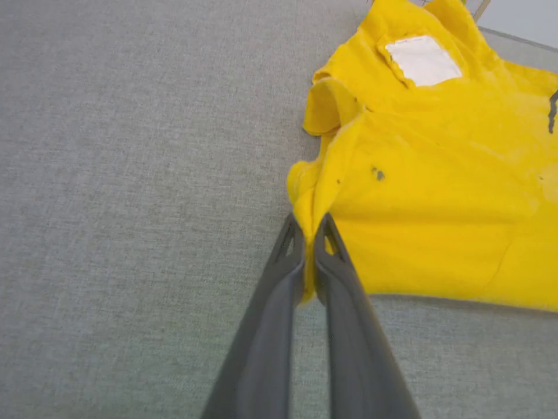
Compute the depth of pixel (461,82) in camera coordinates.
222 mm

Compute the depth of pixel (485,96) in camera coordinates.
224 mm

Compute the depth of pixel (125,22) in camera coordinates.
220 mm

